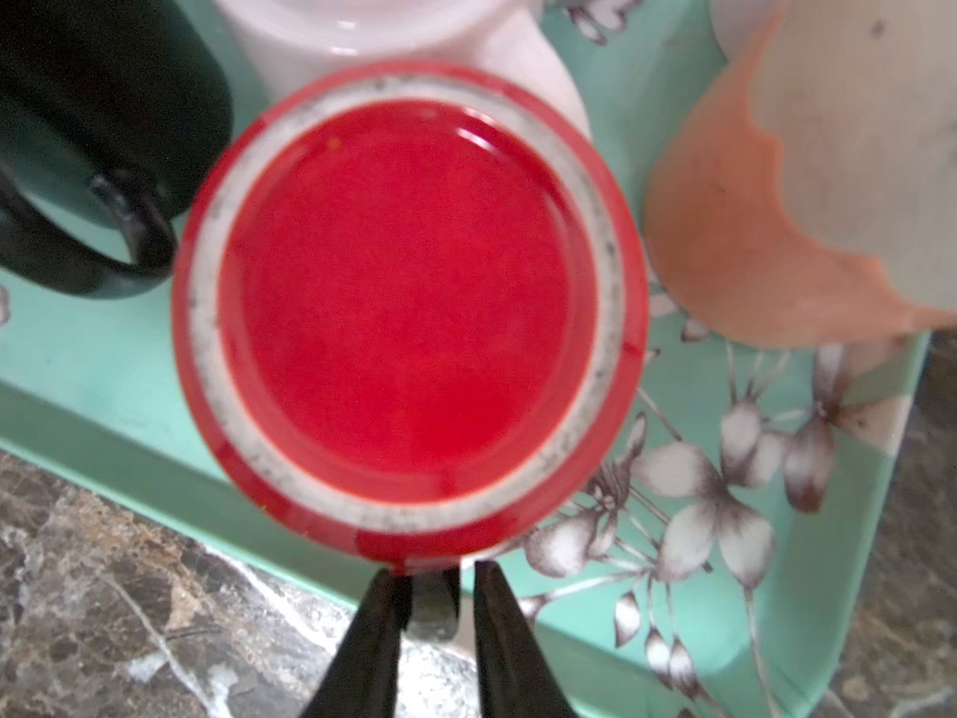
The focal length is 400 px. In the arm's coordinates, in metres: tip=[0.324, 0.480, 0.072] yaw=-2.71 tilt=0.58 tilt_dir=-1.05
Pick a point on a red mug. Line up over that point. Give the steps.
Red mug: pixel (345, 375)
Going straight down, the gripper lands at: (434, 584)
Gap right in the image ≈ -0.012 m
Gap up in the image ≈ 0.044 m
Image right, in the arm's axes = (cos(yaw), sin(yaw)) = (cos(-2.71), sin(-2.71)) = (-0.908, -0.418)
Image up, in the arm's axes = (-sin(yaw), cos(yaw)) = (0.418, -0.908)
Move = gap right × image right + gap up × image up = -0.012 × (-0.908, -0.418) + 0.044 × (0.418, -0.908) = (0.029, -0.035) m
New position = tip + move = (0.324, 0.480) + (0.029, -0.035) = (0.353, 0.445) m
Length of the move = √(0.029² + (-0.035)²) = 0.045 m
Lined up before moving (within 0.02 m)? 0.045 ≥ 0.02, so no
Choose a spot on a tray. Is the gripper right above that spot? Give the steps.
Tray: pixel (50, 372)
Going straight down, the gripper lands at: (434, 584)
Gap right in the image ≈ -0.151 m
Gap up in the image ≈ 0.051 m
Image right, in the arm's axes = (cos(yaw), sin(yaw)) = (cos(-2.71), sin(-2.71)) = (-0.908, -0.418)
Image up, in the arm's axes = (-sin(yaw), cos(yaw)) = (0.418, -0.908)
Move = gap right × image right + gap up × image up = -0.151 × (-0.908, -0.418) + 0.051 × (0.418, -0.908) = (0.158, 0.017) m
New position = tip + move = (0.324, 0.480) + (0.158, 0.017) = (0.482, 0.497) m
Length of the move = √(0.158² + 0.017²) = 0.159 m
Lined up (within 0.02 m)? 0.159 ≥ 0.02, so no
